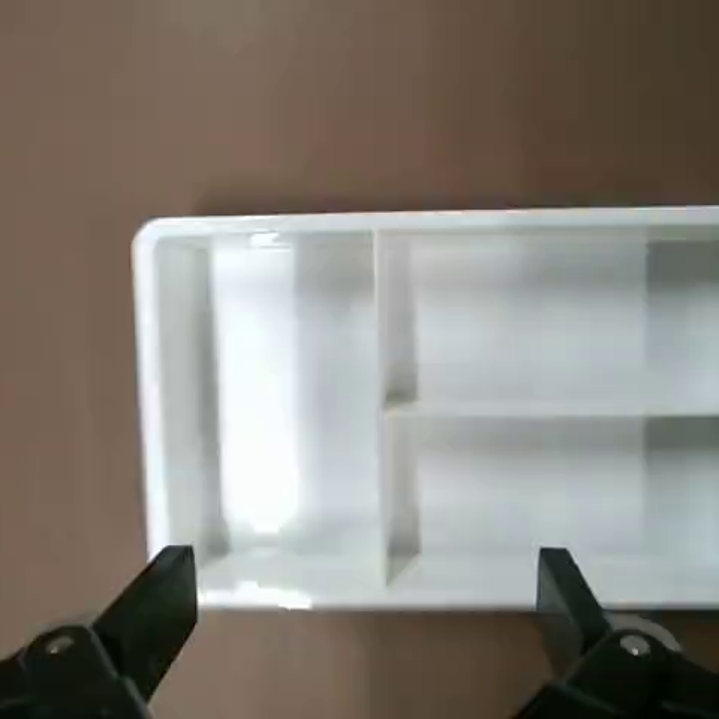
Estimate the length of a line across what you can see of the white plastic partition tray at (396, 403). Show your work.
Physical size ≈ 14.8 cm
Edges: (468, 211), (468, 607)
Size in pixels = 607 - 211 = 396 px
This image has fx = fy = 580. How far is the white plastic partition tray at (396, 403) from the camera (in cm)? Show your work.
Distance = focal length · physical size / size in pixels = 580 · 14.8 / 396 = 21.7 cm
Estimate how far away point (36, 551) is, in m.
0.255
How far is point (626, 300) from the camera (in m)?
0.234
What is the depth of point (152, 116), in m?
0.239
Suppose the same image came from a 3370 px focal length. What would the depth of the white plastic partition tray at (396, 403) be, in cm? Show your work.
Distance = focal length · physical size / size in pixels = 3370 · 14.8 / 396 = 125.9 cm
